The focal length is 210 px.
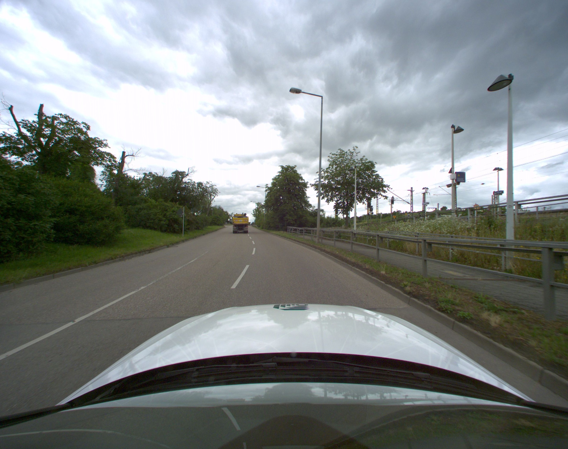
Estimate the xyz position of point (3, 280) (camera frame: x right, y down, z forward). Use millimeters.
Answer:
(-7354, 1456, 5496)

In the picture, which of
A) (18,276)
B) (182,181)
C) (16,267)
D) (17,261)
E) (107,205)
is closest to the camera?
(18,276)

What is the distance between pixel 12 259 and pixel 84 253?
209cm

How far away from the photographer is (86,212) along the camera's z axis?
34.7ft

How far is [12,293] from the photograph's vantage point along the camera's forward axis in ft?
17.1

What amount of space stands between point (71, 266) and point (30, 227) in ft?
5.81

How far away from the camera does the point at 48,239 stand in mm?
7963

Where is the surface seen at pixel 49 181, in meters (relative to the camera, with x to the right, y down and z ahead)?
(-9.77, -1.68, 8.72)

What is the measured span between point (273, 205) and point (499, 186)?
30.9 metres

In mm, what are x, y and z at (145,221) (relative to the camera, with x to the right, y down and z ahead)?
(-13917, -197, 20814)

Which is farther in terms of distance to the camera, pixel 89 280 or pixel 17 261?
pixel 17 261

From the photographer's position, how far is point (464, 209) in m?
11.2

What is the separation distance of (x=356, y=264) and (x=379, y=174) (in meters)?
16.7

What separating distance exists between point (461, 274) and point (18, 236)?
13635 mm

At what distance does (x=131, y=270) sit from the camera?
7.74 metres

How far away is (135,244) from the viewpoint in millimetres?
12937

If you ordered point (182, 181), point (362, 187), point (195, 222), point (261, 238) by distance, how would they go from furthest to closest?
point (182, 181), point (195, 222), point (261, 238), point (362, 187)

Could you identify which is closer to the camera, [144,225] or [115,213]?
[115,213]

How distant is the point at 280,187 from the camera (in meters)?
35.0

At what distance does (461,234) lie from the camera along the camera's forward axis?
8.88 meters

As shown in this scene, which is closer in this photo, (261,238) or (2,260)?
(2,260)

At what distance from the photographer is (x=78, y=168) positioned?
15467mm

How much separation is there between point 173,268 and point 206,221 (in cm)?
3725
